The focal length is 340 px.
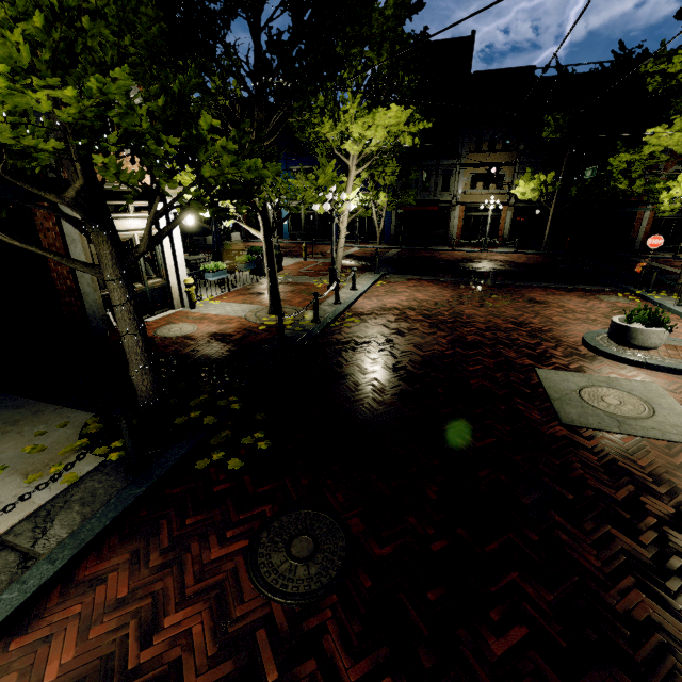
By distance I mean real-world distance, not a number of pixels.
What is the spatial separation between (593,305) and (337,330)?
9048mm

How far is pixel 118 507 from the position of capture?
3.59m

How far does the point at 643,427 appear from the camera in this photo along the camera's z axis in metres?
5.13

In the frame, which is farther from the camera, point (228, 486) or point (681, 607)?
point (228, 486)

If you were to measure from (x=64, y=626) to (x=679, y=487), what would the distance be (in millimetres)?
6404

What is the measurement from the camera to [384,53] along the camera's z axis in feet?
34.3

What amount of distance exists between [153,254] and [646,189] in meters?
17.1

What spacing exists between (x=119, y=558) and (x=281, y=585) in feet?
5.24

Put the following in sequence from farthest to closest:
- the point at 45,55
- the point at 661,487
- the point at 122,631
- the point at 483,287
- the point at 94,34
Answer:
the point at 483,287, the point at 661,487, the point at 94,34, the point at 122,631, the point at 45,55

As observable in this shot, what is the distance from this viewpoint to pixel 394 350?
795 centimetres

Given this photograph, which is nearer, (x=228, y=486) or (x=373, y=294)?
(x=228, y=486)

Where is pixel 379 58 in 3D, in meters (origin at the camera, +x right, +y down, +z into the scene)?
(1.21, -8.78, 10.59)

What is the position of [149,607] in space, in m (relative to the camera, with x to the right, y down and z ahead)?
(-1.59, 2.22, 2.84)

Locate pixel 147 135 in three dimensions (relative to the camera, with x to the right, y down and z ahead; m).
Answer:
(-1.65, -1.75, 2.91)

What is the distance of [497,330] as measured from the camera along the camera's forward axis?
9188 mm

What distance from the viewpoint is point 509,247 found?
2658 centimetres

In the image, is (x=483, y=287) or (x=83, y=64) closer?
(x=83, y=64)

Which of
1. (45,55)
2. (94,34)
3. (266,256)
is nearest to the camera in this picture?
(45,55)

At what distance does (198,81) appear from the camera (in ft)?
9.40

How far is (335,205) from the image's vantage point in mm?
11969

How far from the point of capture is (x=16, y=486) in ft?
12.7

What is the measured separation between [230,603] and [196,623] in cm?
27

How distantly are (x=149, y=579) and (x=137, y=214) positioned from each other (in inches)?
350
